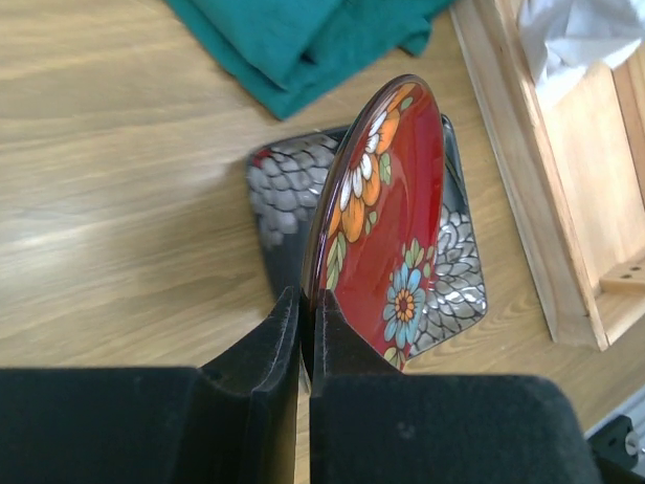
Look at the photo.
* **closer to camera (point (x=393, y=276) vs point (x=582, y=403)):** Point (x=393, y=276)
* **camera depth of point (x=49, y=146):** 10 in
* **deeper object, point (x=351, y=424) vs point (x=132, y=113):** Point (x=132, y=113)
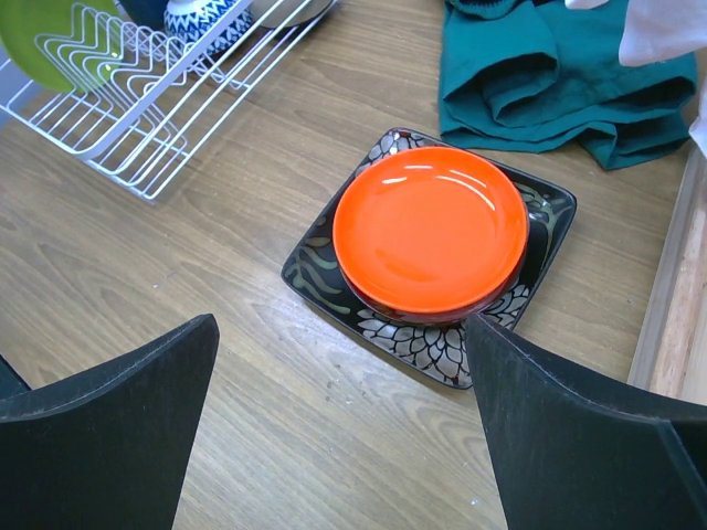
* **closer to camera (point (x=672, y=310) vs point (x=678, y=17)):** Point (x=678, y=17)
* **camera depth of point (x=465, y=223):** 14 in
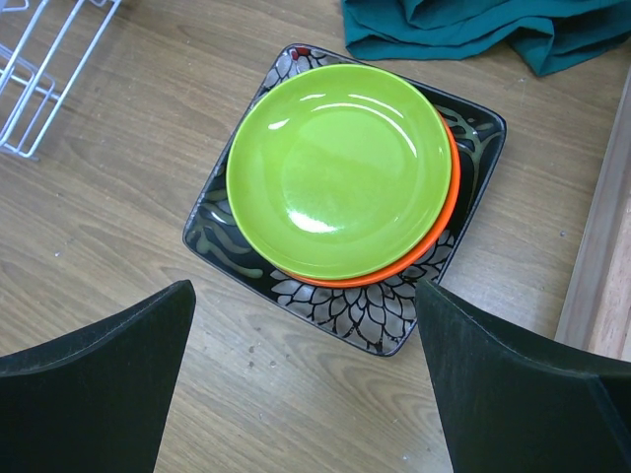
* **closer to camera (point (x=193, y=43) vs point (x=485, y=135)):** Point (x=485, y=135)
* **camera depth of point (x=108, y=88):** 15 in
